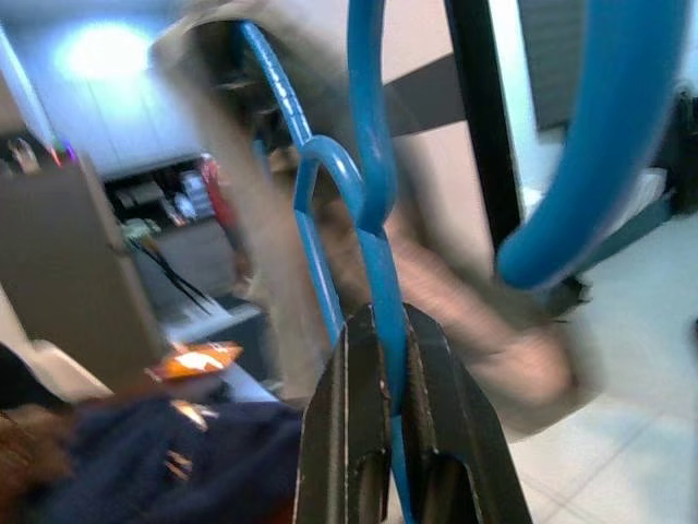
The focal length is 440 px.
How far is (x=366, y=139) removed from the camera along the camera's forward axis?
3.06 inches

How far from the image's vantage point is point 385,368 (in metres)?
0.080

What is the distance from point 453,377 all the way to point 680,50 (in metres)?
0.054

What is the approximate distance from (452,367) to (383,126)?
0.044 meters

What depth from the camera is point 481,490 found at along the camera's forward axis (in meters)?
0.062

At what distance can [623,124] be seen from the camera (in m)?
0.045

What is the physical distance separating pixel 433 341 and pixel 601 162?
4.5 cm

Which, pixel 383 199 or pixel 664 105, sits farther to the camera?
pixel 383 199

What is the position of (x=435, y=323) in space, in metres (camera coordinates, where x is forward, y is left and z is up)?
(0.088, -0.019, -0.013)

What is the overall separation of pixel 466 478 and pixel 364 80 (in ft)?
0.211

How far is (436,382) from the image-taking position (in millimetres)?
75

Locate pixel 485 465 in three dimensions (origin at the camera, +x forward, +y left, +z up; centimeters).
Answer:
(6.5, -2.1, -3.1)

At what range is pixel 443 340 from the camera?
0.274 feet

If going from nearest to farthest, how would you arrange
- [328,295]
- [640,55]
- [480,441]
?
[640,55] < [480,441] < [328,295]

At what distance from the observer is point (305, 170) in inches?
5.07

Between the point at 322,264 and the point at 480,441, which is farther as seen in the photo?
the point at 322,264

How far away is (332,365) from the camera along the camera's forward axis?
0.262 ft
